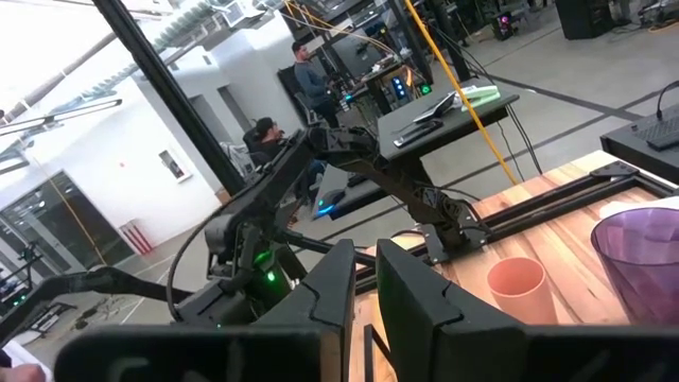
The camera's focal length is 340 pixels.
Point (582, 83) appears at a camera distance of 329.3cm.
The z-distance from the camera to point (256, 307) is 41.5cm.
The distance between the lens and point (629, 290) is 35.0cm.
